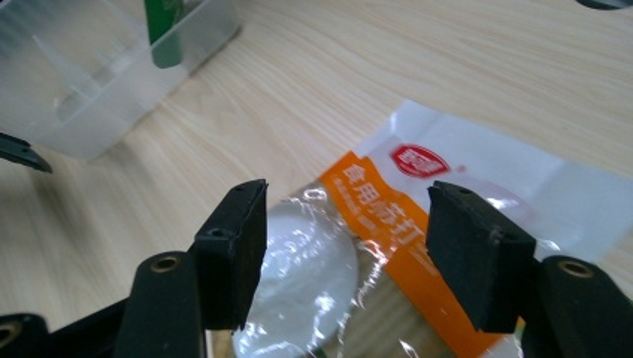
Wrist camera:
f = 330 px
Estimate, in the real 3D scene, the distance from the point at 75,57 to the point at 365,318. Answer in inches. 16.2in.
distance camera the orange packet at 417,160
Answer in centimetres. 21.0cm.
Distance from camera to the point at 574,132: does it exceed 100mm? Yes.
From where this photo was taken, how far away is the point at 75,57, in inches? 14.1in.
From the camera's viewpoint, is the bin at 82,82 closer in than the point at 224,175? No.
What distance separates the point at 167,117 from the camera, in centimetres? 31.6cm.
